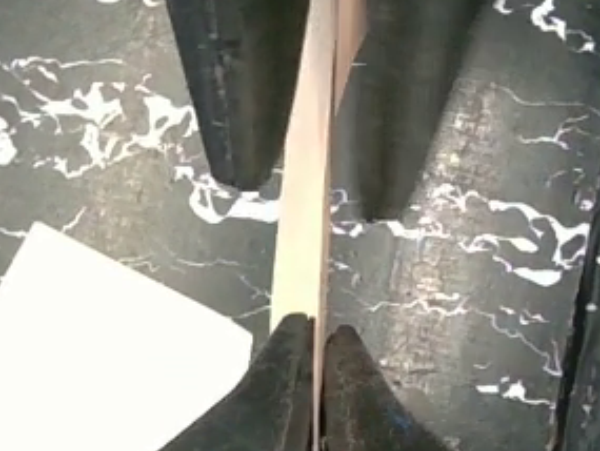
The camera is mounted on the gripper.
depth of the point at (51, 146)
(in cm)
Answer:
47.5
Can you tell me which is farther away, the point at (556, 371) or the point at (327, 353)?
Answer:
point at (556, 371)
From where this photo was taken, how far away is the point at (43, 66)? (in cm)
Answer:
47.8
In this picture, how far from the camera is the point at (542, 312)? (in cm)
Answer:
49.1
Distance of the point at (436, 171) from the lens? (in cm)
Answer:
49.5
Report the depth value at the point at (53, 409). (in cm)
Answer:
46.2
